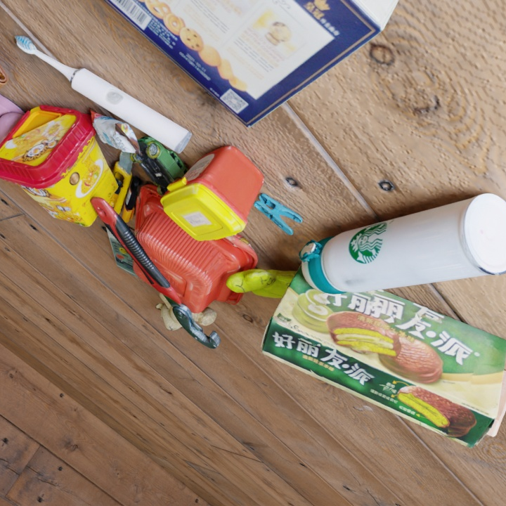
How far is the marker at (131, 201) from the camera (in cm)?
88.9
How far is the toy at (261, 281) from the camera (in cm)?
81.1
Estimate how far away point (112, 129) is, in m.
0.714
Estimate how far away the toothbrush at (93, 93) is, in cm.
70.0
